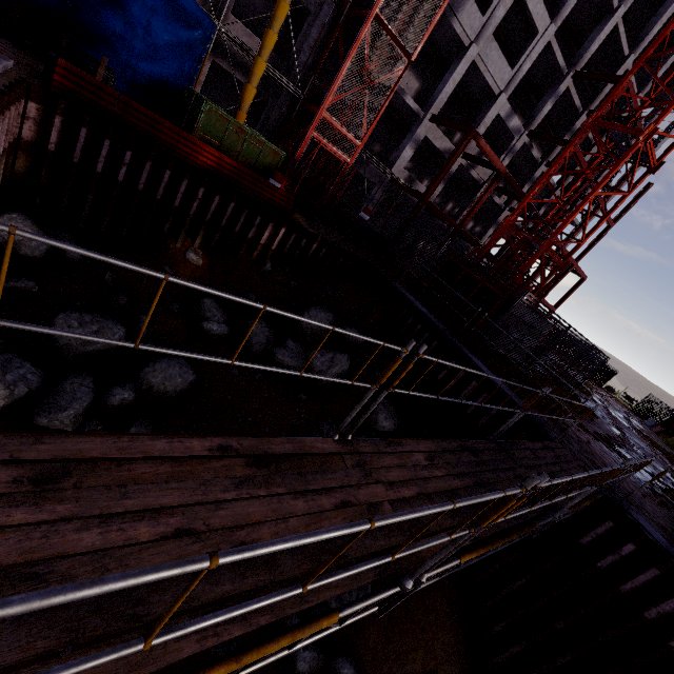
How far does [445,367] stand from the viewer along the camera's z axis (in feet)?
37.9

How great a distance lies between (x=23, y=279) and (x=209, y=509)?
9.35 metres

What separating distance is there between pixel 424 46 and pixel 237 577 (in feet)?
93.8

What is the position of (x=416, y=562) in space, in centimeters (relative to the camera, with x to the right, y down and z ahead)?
(70, 199, 297)

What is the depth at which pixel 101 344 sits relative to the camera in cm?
827

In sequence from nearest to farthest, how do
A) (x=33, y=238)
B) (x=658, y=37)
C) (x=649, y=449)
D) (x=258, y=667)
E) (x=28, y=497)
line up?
(x=33, y=238)
(x=28, y=497)
(x=258, y=667)
(x=658, y=37)
(x=649, y=449)

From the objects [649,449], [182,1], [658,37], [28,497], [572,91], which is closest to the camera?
[28,497]

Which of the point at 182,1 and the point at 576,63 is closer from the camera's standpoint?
the point at 182,1

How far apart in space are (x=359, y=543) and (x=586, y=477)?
25.3 ft

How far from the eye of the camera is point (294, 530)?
2.52 metres

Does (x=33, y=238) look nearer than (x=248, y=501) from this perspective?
Yes

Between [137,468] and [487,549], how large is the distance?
3.72 metres

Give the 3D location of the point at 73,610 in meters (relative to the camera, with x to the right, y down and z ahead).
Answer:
(-1.22, 1.27, 1.56)

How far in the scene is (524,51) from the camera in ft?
67.0

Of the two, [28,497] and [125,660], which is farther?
[28,497]

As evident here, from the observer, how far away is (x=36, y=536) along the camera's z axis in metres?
1.69

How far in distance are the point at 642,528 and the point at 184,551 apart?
9.94 meters

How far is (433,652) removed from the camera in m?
8.63

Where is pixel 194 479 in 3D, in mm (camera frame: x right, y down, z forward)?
(-1026, 1026, 2422)

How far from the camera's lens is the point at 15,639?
4.61ft

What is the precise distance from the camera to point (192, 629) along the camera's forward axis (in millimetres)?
1139

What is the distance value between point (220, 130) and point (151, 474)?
13567 millimetres

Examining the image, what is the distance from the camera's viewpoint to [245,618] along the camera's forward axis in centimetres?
193
